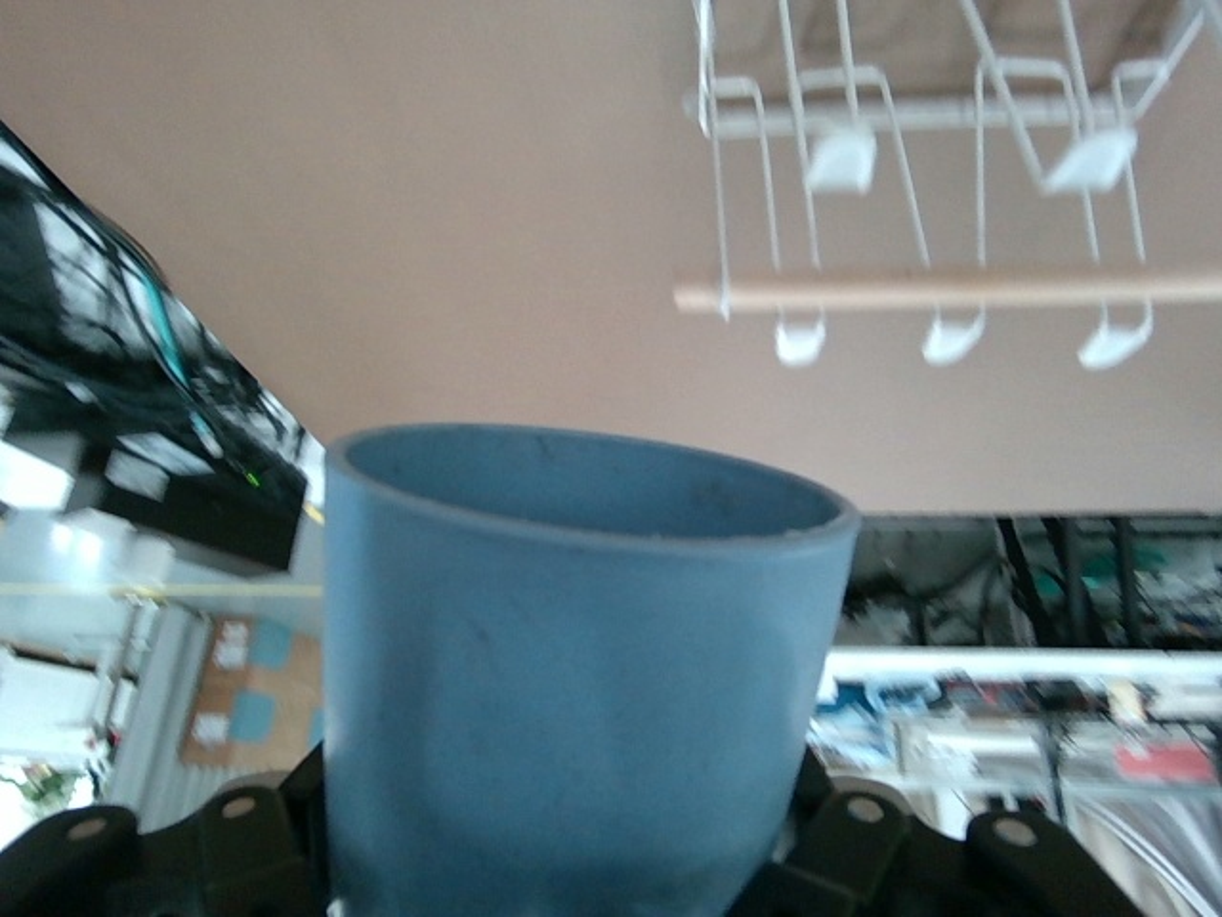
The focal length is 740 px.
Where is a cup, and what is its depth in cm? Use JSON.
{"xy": [573, 669], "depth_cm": 8.0}
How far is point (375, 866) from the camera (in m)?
0.093
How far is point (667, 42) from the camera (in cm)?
36.7
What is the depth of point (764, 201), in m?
0.466
